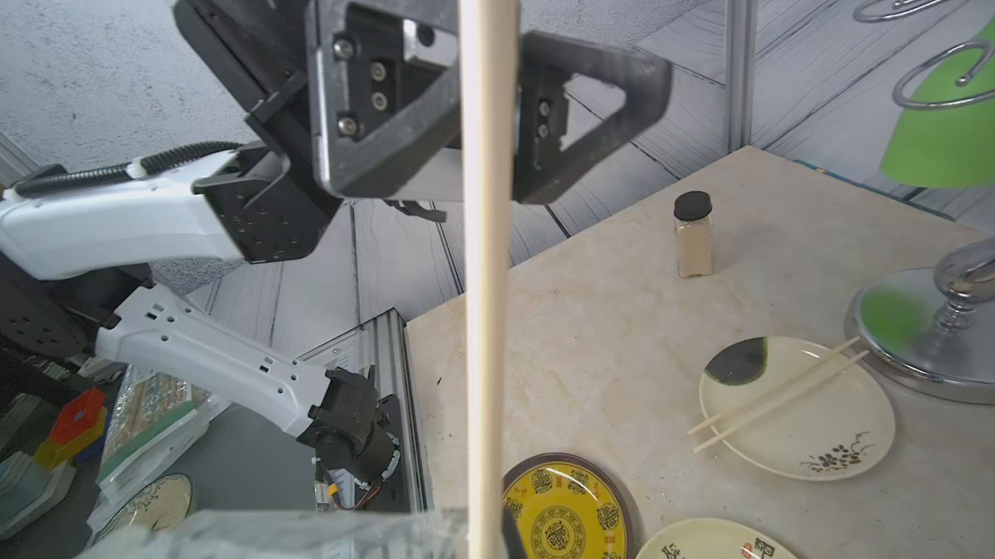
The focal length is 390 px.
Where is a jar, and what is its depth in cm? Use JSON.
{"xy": [694, 204], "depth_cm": 48.7}
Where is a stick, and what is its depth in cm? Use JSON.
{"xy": [759, 412], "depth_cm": 38.9}
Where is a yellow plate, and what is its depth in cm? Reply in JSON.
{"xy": [563, 499], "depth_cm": 40.6}
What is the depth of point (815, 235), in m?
0.513
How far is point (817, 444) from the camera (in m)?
0.359
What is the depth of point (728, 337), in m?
0.464
